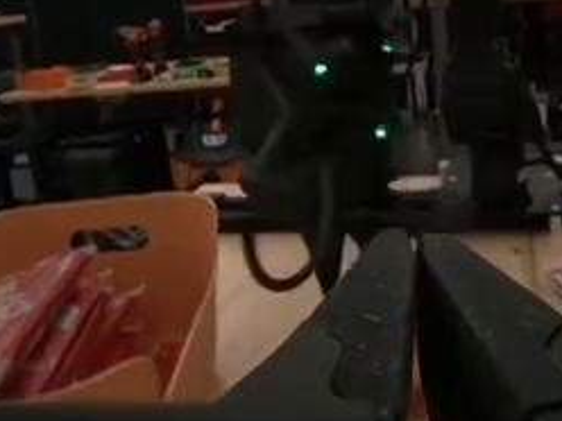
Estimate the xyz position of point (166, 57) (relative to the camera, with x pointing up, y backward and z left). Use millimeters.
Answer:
(707, -3395, 520)

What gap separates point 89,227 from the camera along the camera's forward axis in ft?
1.856

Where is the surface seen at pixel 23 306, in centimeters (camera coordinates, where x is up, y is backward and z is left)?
(-5.5, -45.3, 14.9)

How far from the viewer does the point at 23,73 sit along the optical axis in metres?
3.164

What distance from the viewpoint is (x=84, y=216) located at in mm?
565

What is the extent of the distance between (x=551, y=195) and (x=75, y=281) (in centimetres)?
45.3

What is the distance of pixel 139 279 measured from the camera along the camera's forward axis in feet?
1.862

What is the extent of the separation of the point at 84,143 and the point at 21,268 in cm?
244.7

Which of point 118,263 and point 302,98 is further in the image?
point 118,263

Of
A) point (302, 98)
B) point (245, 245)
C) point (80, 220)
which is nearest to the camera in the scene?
point (302, 98)

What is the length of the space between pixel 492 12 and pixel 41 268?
447mm

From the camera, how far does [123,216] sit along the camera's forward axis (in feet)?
1.851

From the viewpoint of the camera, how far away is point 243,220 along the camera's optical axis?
0.781 metres

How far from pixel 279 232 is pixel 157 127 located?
235.8 centimetres

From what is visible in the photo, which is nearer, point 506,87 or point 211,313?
point 211,313

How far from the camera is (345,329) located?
74mm

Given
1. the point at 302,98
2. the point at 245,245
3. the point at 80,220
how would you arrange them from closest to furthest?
1. the point at 302,98
2. the point at 80,220
3. the point at 245,245

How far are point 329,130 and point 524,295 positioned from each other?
373 mm

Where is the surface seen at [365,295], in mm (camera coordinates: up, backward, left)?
(-9, -82, -10)

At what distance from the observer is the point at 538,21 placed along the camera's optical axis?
2.659m

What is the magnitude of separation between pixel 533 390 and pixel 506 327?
0.012 meters

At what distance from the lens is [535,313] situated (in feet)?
0.247
